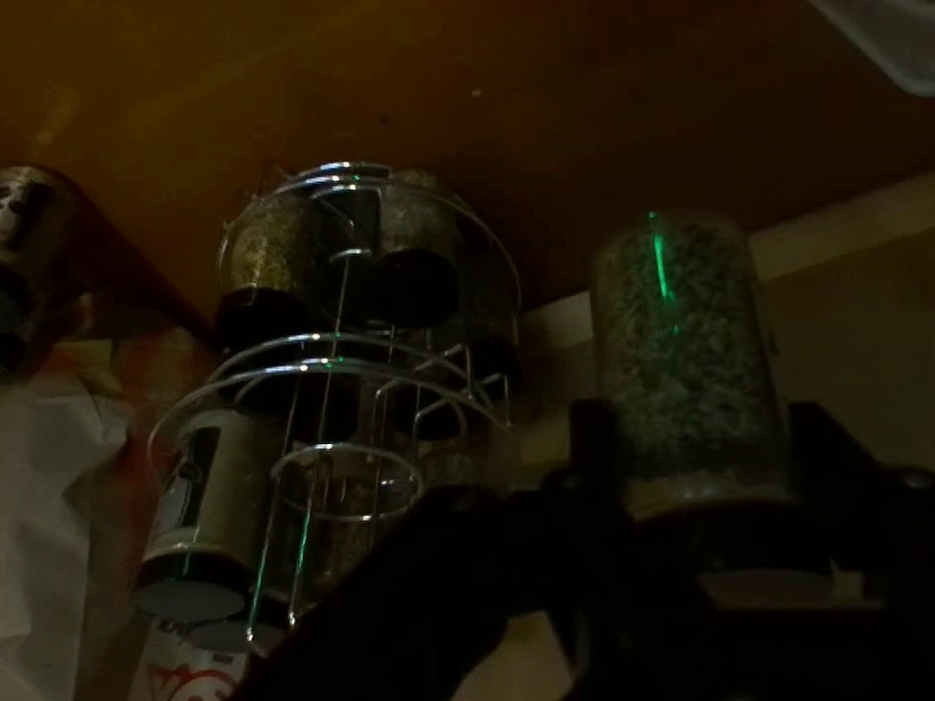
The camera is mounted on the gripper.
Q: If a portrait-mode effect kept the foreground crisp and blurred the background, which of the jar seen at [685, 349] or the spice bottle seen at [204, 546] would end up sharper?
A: The jar.
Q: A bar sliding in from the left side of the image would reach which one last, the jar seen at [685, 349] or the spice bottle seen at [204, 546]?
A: The jar.
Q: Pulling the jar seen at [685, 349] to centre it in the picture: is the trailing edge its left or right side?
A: Right.
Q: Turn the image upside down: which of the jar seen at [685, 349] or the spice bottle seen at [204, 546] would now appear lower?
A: The jar.
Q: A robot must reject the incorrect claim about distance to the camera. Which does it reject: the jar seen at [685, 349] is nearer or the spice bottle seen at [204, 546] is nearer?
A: The spice bottle is nearer.
